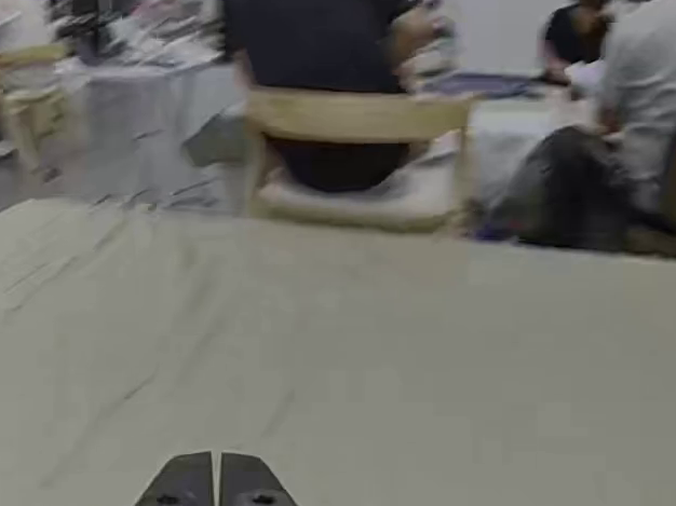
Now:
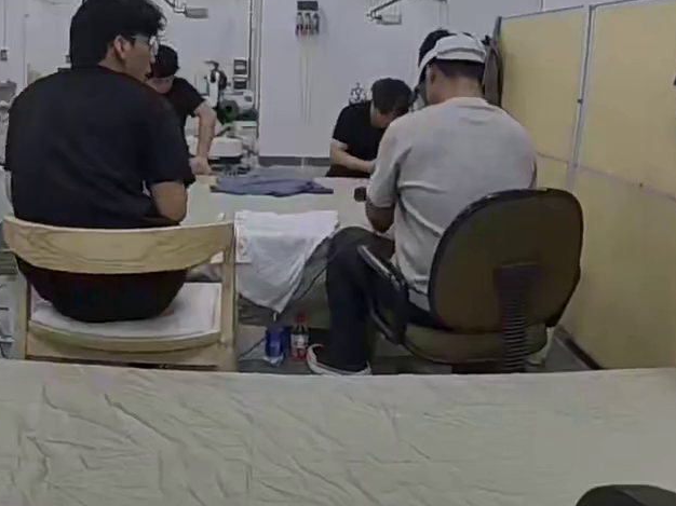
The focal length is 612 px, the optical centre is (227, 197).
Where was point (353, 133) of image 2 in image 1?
[563, 39]
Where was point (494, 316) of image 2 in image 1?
out of view
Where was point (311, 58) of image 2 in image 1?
out of view
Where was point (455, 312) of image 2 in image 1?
out of view
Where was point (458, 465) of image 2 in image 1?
out of view
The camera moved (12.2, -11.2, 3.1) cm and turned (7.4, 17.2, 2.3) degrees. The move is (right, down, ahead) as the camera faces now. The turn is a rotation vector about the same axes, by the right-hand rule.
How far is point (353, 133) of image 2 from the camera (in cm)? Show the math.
In image 1: (563, 39)
Lens distortion: too large to triangulate
Estimated depth: about 330.5 cm
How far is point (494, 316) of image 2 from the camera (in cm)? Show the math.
In image 1: out of view, so can't triangulate
Estimated depth: about 135.4 cm
